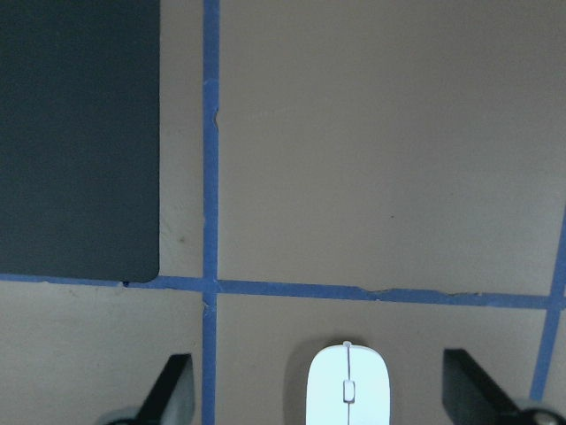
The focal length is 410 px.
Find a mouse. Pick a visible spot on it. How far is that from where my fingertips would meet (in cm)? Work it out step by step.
Where the fingertips would meet: pixel (315, 360), depth ≈ 16.0 cm
Mouse: pixel (348, 393), depth ≈ 27.5 cm
Forward = object depth - fingertip depth = 27.5 - 16.0 = 11.5 cm
Right of the fingertips ≈ 3.1 cm
Down from the fingertips ≈ 6.4 cm
Distance = √(forward² + right² + down²) = √(11.5² + 3.1² + 6.4²) = 13.5 cm
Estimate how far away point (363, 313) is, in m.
0.287
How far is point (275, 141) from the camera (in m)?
0.263
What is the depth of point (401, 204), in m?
0.270
